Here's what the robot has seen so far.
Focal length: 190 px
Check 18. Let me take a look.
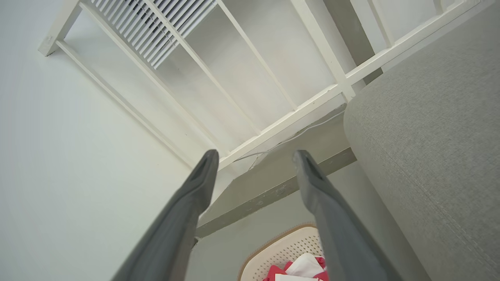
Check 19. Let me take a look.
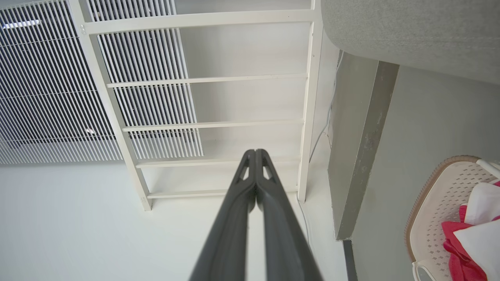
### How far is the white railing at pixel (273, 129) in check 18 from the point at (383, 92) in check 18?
49 centimeters

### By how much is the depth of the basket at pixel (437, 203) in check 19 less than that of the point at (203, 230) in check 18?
61 centimeters

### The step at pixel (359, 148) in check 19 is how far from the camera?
74 centimeters

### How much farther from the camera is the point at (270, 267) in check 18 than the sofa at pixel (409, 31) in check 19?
36 centimeters

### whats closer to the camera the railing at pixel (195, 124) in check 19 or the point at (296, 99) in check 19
the railing at pixel (195, 124) in check 19

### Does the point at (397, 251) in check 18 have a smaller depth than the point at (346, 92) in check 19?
yes

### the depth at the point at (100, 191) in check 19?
107 centimeters

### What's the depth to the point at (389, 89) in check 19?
63 centimeters

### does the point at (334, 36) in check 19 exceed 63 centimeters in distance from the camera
no

